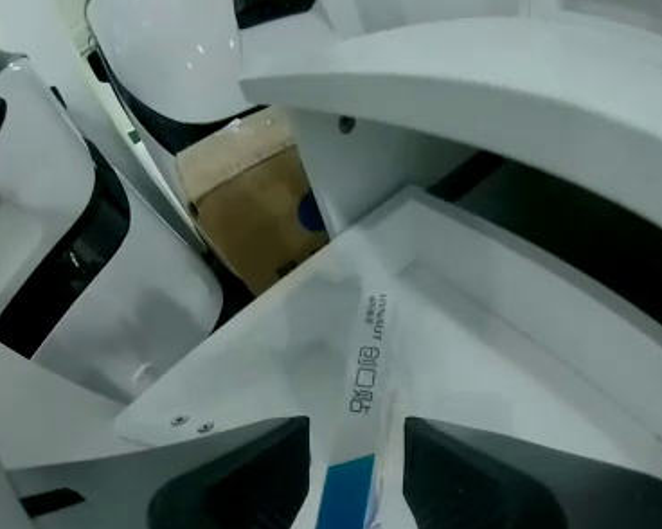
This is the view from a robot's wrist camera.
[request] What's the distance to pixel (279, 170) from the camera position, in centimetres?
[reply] 26.9 centimetres
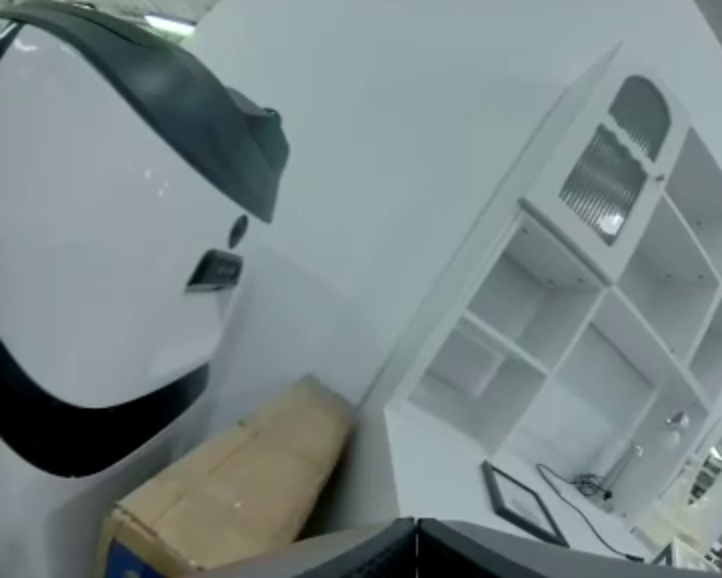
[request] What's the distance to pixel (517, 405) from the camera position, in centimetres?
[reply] 59.8 centimetres
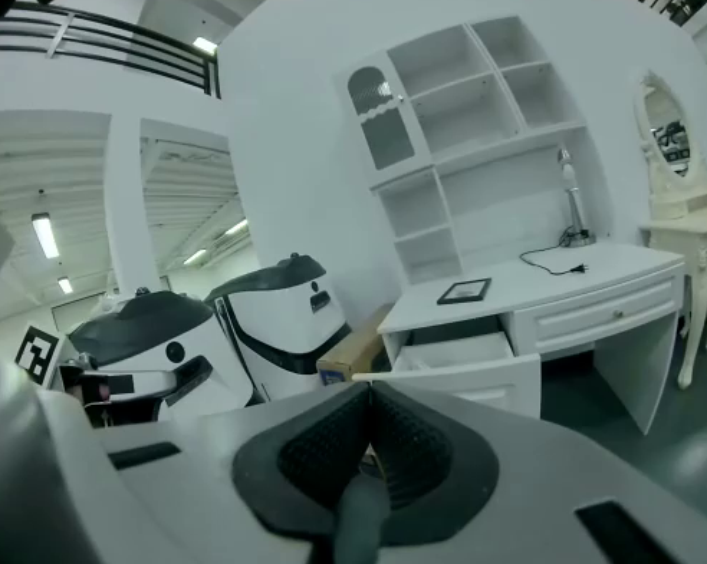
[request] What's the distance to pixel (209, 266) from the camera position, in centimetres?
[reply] 522.0 centimetres
